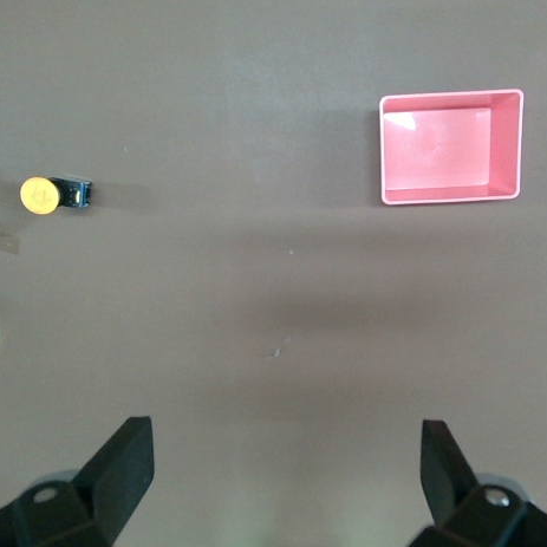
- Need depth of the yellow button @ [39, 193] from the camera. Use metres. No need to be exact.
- 0.48 metres or so.
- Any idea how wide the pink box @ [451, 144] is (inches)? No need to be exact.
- Best guess: 6 inches.
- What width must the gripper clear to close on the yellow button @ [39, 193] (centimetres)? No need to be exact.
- Something like 4 centimetres.
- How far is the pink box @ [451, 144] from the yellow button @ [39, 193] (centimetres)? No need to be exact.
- Approximately 46 centimetres.
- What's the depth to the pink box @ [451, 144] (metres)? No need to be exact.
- That's 0.53 metres.
